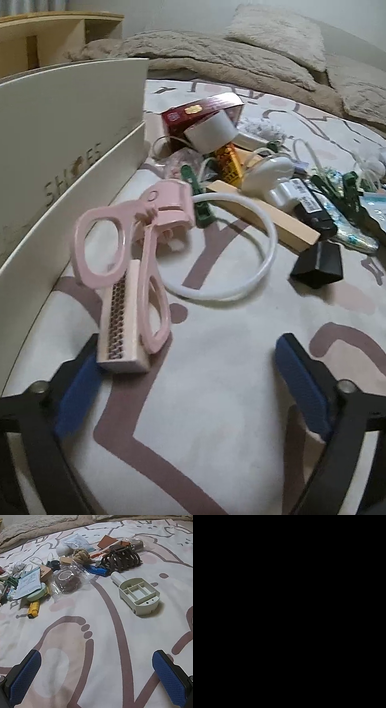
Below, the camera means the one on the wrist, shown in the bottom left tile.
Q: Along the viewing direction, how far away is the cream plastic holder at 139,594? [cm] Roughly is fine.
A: 20 cm
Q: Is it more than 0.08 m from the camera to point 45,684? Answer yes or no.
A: yes
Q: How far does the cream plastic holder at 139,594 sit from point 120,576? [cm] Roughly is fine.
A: 5 cm
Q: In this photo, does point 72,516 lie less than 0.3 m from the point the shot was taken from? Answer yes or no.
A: no
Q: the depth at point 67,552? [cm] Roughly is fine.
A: 38 cm
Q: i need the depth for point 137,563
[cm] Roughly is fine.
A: 27 cm
